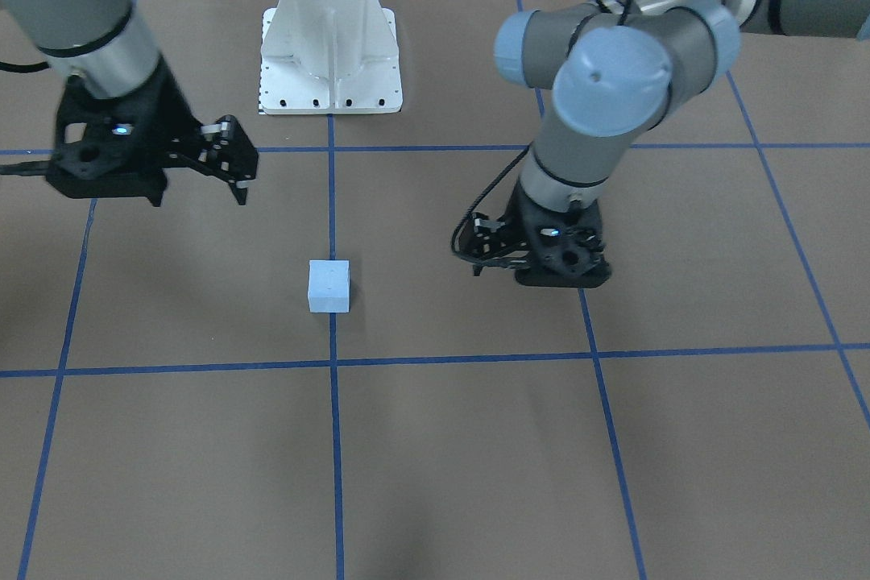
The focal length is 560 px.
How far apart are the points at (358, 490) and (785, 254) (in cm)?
83.1
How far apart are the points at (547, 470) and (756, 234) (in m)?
0.577
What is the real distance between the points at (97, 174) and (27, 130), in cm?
73.7
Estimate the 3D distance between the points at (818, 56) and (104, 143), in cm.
140.3
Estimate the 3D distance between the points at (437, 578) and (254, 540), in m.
0.243
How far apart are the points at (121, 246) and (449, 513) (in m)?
0.648
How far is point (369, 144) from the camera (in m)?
1.010
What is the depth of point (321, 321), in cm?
85.9
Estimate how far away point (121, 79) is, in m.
0.395
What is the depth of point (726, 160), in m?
1.028
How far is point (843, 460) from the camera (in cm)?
81.1
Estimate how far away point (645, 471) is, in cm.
78.9
